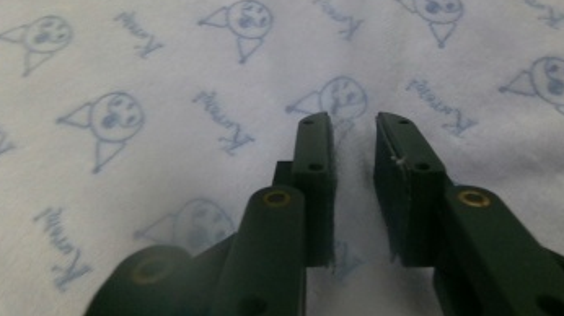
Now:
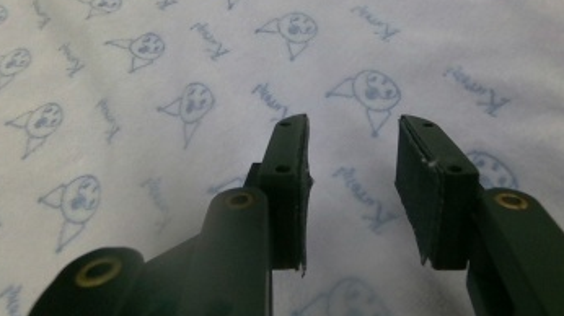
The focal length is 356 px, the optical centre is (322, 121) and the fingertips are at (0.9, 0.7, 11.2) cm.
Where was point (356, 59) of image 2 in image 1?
[319, 65]
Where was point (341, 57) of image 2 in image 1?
[302, 62]
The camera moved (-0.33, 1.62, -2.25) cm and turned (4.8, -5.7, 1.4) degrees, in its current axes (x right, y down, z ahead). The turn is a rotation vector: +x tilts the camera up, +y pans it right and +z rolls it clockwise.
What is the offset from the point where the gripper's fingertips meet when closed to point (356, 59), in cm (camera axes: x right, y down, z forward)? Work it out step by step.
In image 1: (319, 65)
Lens distortion: small
With the camera's turn undone = (319, 65) rotated by (-4.8, 5.7, -1.4) degrees = (353, 95)
Disparity in y = 95 - 59 = 36 px
Pixels from centre = 95 - 121 = -26 px
Depth = (focal length * move down - pixels from centre * move ahead) / disparity = (356 * 1.62 - (-26) * (-2.25)) / 36 = (576.72 - 58.5) / 36 = 518.22 / 36 = 14.4 cm
Right of the camera = (x - centre x) * depth / focal length = (356 - 322) * 14.4 / 356 = 1.4 cm
Down from the camera = (y - centre y) * depth / focal length = (59 - 121) * 14.4 / 356 = -2.5 cm
From the fingertips = (right, down, depth) - fingertips = (1.4, -2.5, 14.4) - (0.9, 0.7, 11.2) = (0.5, -3.2, 3.2) cm
Would closing now pinch that exact spot? no
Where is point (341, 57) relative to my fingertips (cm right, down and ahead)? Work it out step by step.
In image 1: (302, 62)
Lens distortion: small
With the camera's turn undone = (302, 62) rotated by (-4.8, 5.7, -1.4) degrees = (336, 92)
Disparity in y = 92 - 57 = 35 px
Pixels from centre = 92 - 121 = -29 px
Depth = (focal length * move down - pixels from centre * move ahead) / disparity = (356 * 1.62 - (-29) * (-2.25)) / 35 = (576.72 - 65.25) / 35 = 511.47 / 35 = 14.6 cm
Right of the camera = (x - centre x) * depth / focal length = (341 - 322) * 14.6 / 356 = 0.8 cm
Down from the camera = (y - centre y) * depth / focal length = (57 - 121) * 14.6 / 356 = -2.6 cm
From the fingertips = (right, down, depth) - fingertips = (0.8, -2.6, 14.6) - (0.9, 0.7, 11.2) = (-0.1, -3.3, 3.4) cm
Would closing now pinch that exact spot? no
